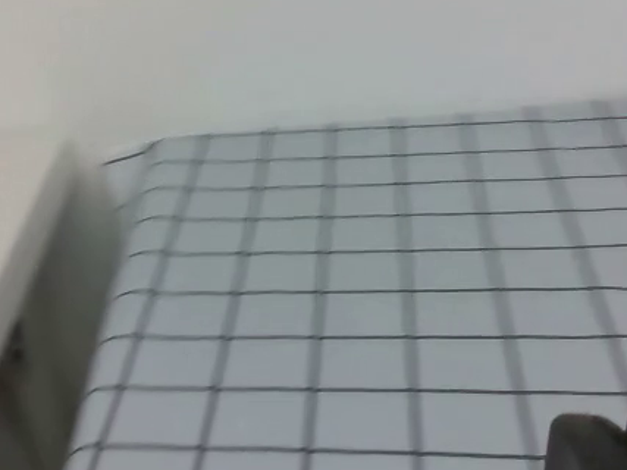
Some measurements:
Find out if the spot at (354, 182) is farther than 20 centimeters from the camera Yes.
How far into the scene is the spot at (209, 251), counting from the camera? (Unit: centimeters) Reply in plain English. The distance between the lens and the spot at (209, 251) is 50.3 centimeters.
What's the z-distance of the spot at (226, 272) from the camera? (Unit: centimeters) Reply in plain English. In camera coordinates, the spot at (226, 272) has a depth of 48.3 centimeters.
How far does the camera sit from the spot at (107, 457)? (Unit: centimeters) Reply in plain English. Looking through the camera, the spot at (107, 457) is about 37.0 centimeters away.
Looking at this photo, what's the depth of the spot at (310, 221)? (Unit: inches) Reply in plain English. From where the picture was taken, the spot at (310, 221) is about 20.6 inches away.
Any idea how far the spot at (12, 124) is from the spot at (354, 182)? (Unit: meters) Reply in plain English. Taking depth into account, the spot at (12, 124) and the spot at (354, 182) are 0.250 meters apart.
